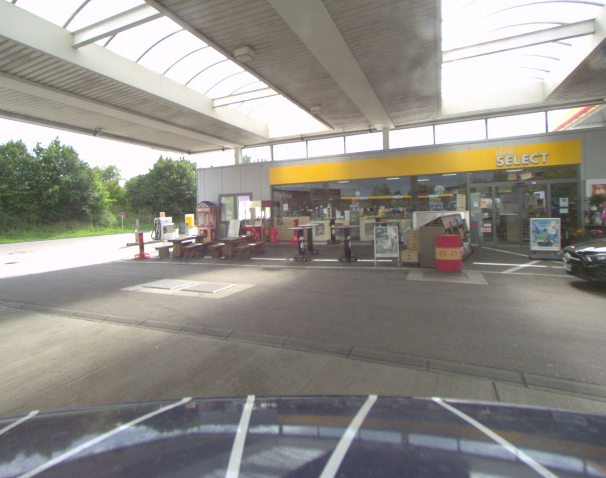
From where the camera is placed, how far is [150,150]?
54.4 ft

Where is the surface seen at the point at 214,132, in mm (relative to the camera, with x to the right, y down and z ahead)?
(-3668, -4367, 14106)

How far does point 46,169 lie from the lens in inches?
1068

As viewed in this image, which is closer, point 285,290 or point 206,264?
point 285,290

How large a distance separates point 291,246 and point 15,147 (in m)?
26.7

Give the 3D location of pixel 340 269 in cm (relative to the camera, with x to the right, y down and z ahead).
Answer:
(101, 88, 1099)

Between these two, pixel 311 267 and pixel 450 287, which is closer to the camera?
pixel 450 287

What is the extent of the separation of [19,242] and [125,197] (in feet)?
49.9

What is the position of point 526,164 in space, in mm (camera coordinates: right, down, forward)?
(7666, -2659, 13772)

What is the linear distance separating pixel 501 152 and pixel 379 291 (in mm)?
9135

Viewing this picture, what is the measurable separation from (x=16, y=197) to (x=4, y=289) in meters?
23.1

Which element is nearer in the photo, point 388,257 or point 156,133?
point 388,257

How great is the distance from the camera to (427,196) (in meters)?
22.9

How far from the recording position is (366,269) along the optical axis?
35.4 ft

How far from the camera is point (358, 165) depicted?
15705 mm

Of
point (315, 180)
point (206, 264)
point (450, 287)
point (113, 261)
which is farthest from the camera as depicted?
point (315, 180)

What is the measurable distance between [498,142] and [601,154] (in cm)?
289

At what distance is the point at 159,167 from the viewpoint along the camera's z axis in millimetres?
39102

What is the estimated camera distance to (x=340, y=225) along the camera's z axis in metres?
16.4

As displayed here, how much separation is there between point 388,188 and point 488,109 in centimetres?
1020

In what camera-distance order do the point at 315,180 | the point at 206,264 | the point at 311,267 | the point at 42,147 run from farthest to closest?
the point at 42,147
the point at 315,180
the point at 206,264
the point at 311,267

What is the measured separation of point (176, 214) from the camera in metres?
42.9

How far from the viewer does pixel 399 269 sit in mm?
10404
